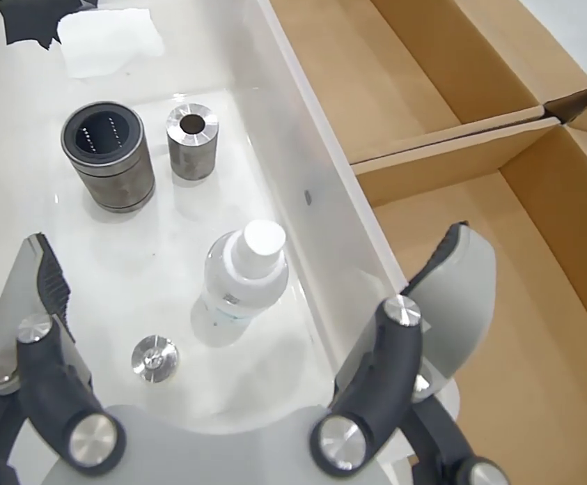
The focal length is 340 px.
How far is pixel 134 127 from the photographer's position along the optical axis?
0.627 feet

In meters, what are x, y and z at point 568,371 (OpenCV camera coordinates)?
(0.213, 0.100, 0.292)

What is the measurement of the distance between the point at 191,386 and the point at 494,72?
36.4cm

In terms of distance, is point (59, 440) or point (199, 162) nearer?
point (59, 440)

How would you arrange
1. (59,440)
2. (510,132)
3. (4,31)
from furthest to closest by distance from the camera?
(510,132) > (4,31) > (59,440)

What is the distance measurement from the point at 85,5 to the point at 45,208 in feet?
0.494

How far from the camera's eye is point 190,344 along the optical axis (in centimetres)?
22.8

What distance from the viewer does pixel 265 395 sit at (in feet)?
0.762

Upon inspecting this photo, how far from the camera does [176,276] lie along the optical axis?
240 mm

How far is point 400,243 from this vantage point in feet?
0.955

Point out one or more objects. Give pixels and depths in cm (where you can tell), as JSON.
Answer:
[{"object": "dark linear bearing", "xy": [107, 157], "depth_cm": 18.1}, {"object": "steel bushing", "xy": [191, 143], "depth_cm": 22.1}, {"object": "small steel disc", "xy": [153, 359], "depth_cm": 21.9}, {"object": "white-capped bottle", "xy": [239, 293]}]

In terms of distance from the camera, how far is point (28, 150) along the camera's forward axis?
23.1cm

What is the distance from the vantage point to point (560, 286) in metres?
0.318

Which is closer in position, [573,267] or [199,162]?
[199,162]

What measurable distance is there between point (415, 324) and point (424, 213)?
0.236 metres

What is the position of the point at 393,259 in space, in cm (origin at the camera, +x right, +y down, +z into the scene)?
(4.6, 0.8, 17.2)

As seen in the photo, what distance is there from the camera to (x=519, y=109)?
1.000 ft

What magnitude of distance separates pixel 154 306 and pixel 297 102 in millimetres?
170
